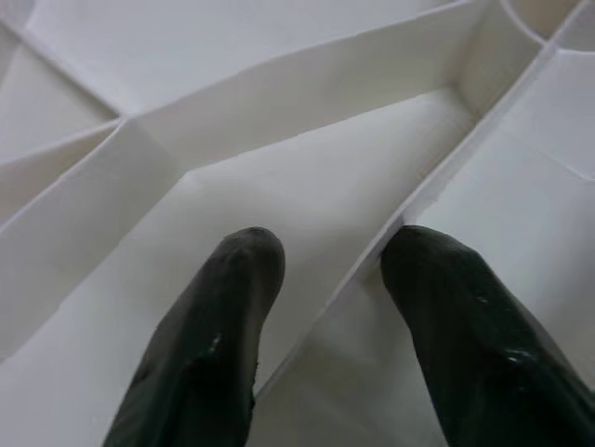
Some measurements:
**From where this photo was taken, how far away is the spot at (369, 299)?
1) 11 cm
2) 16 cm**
1

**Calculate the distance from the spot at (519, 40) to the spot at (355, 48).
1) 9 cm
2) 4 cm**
2

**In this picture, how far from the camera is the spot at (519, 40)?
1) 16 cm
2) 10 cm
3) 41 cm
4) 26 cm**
2

